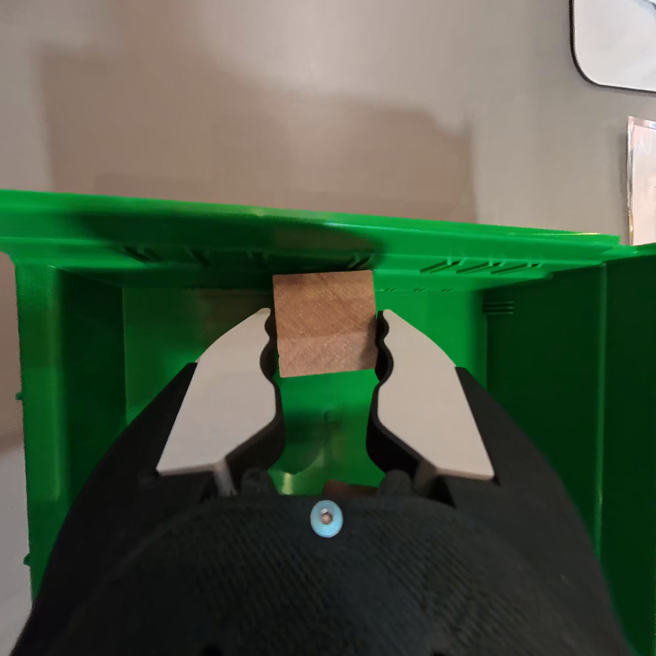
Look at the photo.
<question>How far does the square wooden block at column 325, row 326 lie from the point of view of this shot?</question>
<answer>13.0 centimeters</answer>
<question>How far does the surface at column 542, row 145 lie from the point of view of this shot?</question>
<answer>23.3 centimeters</answer>
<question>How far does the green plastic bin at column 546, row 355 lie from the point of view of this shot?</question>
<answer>17.9 centimeters</answer>
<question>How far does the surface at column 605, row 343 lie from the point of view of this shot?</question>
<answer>14.9 centimeters</answer>
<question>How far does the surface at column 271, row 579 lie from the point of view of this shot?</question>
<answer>4.3 centimeters</answer>
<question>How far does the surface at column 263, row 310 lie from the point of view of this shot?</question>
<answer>12.3 centimeters</answer>
